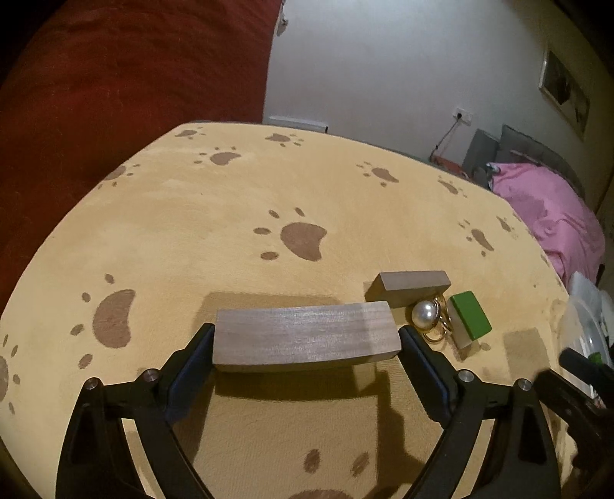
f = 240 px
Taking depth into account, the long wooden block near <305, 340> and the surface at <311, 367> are 13 millimeters apart.
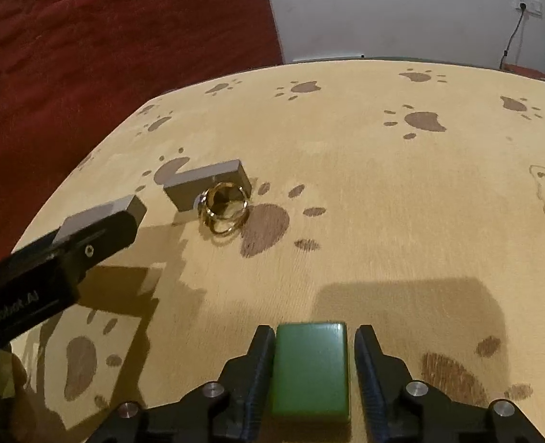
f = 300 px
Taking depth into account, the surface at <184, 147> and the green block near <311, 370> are 277 millimeters apart.
